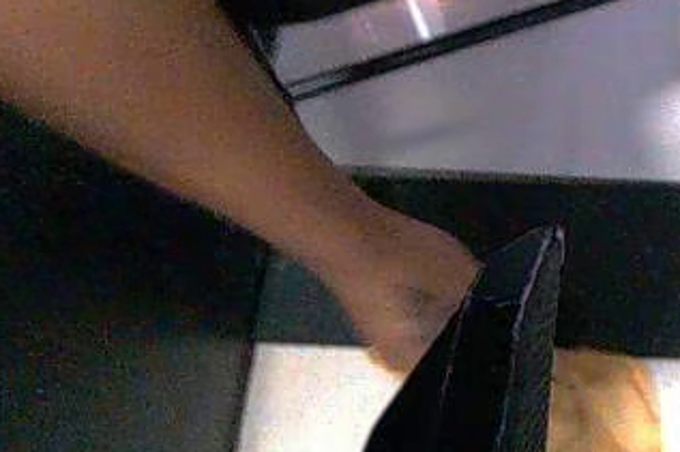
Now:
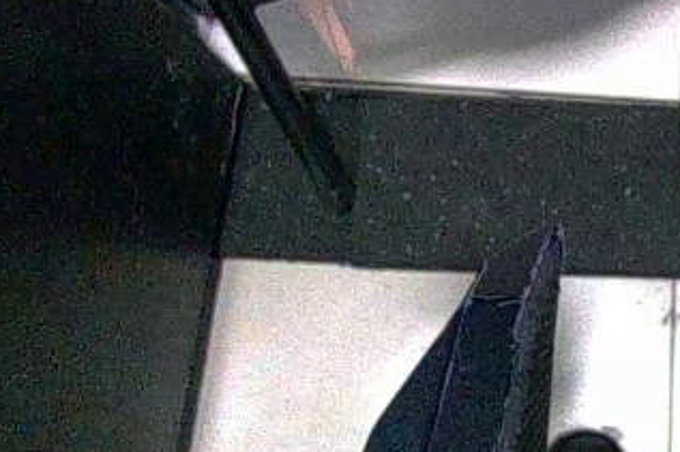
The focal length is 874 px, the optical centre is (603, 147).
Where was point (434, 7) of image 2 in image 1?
[464, 96]
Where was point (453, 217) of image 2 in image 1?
hidden
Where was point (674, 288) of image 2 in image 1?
out of view
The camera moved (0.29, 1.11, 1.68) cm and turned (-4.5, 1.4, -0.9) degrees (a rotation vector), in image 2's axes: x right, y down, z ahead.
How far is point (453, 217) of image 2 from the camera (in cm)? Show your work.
Match in image 1: hidden, so can't triangulate
Estimated depth ≈ 64.3 cm
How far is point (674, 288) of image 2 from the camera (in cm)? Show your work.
Match in image 1: out of view, so can't triangulate
Estimated depth ≈ 67.1 cm
